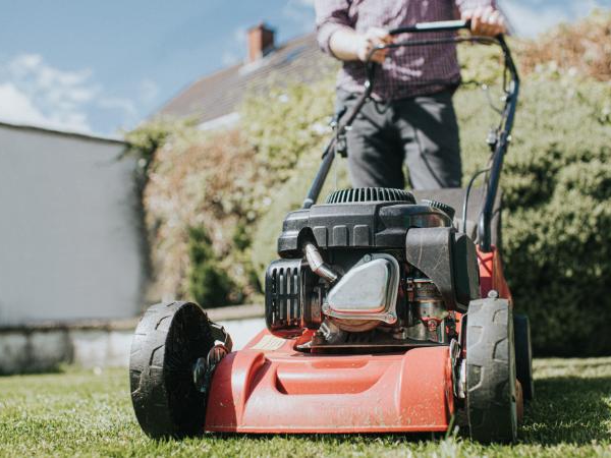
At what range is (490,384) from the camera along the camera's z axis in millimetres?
1955

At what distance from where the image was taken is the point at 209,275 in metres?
7.65

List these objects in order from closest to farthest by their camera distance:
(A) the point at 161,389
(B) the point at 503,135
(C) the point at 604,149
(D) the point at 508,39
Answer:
(A) the point at 161,389
(B) the point at 503,135
(C) the point at 604,149
(D) the point at 508,39

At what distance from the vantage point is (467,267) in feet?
7.30

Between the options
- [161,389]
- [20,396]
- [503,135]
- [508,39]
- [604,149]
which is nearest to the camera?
[161,389]

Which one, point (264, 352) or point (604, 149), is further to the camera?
point (604, 149)

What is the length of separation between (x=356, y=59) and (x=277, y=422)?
1660mm

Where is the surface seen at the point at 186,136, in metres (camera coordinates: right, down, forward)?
(-1.35, -1.05, 9.20)

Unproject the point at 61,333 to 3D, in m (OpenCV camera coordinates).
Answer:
(-2.25, 0.97, 7.52)

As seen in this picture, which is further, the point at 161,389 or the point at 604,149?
the point at 604,149

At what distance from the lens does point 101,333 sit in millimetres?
7462

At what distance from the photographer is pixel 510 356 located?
200 cm

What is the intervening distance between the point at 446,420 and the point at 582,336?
333cm

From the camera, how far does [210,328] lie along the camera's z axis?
256 cm

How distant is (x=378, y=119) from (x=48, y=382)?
3351mm

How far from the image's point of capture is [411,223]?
2243 millimetres

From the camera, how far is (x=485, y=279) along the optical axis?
2700 millimetres

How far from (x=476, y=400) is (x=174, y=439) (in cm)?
85

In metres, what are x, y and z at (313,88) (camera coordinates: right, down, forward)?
(0.07, -1.26, 7.21)

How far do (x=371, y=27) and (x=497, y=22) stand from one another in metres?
0.49

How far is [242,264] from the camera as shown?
24.6 feet

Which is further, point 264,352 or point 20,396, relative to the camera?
point 20,396

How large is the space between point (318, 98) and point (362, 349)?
466 cm
